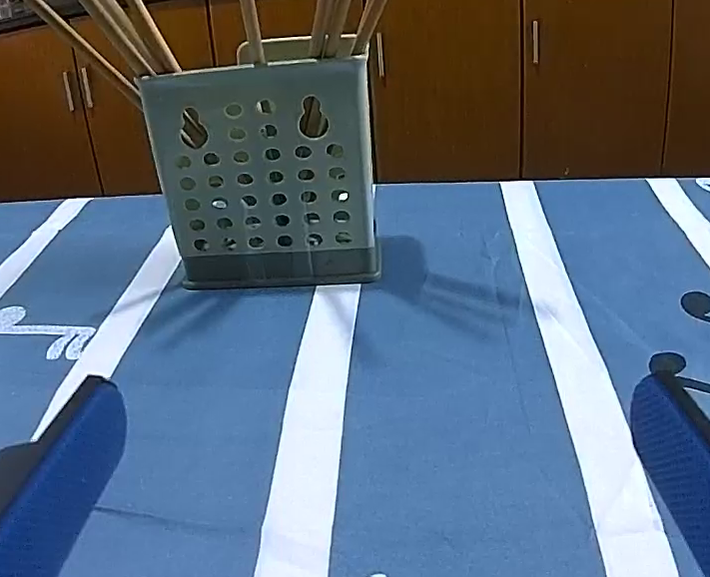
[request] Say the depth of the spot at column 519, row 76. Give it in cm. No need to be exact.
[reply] about 140 centimetres
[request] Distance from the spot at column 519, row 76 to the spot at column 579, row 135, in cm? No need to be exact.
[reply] about 23 centimetres
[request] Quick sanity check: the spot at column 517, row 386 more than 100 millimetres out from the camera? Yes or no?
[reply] yes
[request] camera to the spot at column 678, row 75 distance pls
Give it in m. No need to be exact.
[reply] about 1.37 metres
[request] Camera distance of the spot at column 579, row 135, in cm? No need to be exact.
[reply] about 148 centimetres
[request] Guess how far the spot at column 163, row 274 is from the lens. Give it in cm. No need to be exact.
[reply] about 41 centimetres
